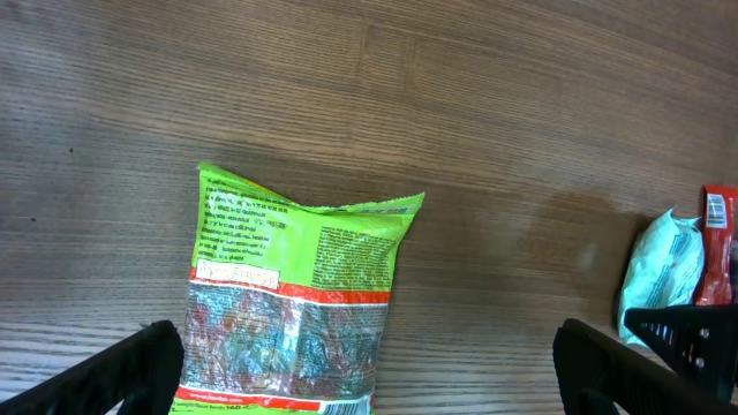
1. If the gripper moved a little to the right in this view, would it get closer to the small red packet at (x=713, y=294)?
yes
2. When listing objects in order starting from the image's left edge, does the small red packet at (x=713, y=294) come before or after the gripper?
after
